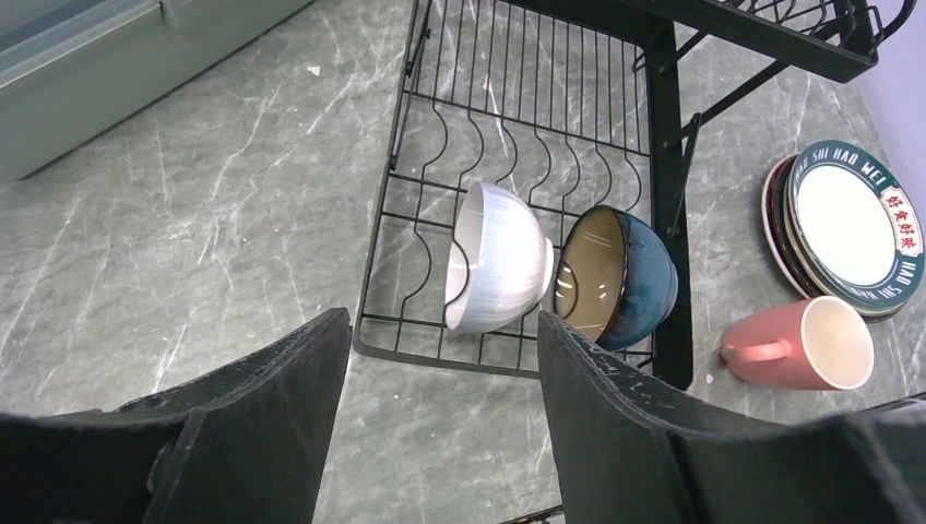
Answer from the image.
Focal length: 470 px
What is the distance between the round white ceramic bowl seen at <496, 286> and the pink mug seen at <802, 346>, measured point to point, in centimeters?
~29cm
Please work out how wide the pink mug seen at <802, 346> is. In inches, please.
~3in
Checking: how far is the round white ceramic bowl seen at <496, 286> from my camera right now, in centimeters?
~32cm
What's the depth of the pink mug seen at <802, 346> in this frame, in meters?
~0.40m
